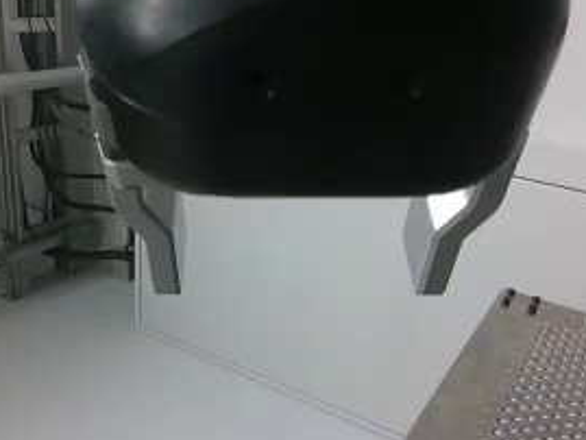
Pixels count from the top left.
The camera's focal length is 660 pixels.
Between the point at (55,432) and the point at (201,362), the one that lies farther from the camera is the point at (201,362).
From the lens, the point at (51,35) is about 6.2 feet away.
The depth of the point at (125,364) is 5.7 feet.
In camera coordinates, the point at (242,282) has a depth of 5.4 feet.
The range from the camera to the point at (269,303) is 5.4 feet.
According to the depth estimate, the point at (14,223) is 6.3 feet from the camera.
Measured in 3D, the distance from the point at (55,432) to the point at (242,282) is 1.8 feet.
